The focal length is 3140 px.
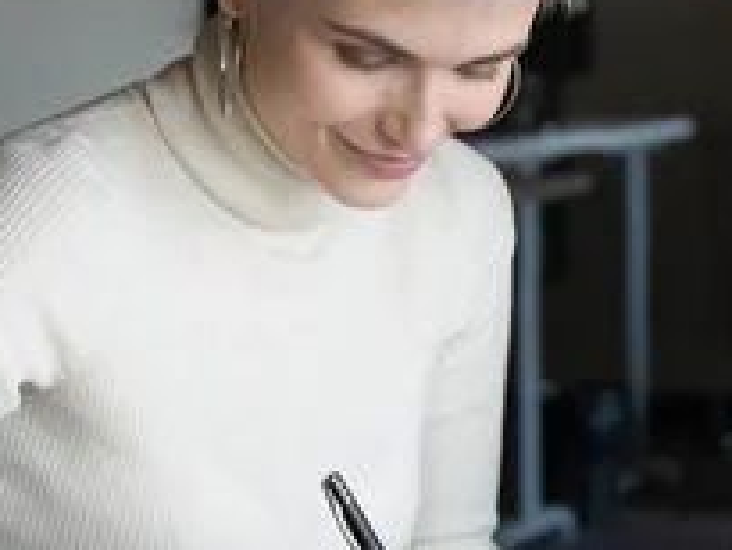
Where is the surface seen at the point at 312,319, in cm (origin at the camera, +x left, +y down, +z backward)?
(4, 3, -212)

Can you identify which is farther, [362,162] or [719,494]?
[719,494]

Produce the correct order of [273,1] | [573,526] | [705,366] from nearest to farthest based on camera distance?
[273,1] → [573,526] → [705,366]

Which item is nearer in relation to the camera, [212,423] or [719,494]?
[212,423]

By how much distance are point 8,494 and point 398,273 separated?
12.2 inches

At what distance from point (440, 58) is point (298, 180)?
0.73 ft

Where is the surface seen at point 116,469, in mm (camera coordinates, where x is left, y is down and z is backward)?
(161, 126, -2052)

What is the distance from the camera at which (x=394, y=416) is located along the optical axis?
2165mm

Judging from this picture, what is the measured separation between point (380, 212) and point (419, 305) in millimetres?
71

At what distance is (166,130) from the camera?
206 centimetres

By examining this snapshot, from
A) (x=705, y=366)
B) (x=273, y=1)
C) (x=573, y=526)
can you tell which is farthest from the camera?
(x=705, y=366)

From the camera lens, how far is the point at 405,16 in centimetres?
187

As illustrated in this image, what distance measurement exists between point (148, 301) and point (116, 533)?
0.16m

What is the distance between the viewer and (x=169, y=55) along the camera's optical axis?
4633 millimetres

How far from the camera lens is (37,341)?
6.44ft

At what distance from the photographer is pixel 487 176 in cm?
229

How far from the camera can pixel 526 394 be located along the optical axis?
6200 mm

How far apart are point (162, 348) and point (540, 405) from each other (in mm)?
4486

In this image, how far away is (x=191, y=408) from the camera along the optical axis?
6.77 ft

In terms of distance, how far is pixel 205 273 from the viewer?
2060 millimetres

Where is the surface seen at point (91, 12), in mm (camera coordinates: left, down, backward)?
(404, -388, -4690)

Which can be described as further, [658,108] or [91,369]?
[658,108]

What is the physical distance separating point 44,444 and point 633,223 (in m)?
5.02
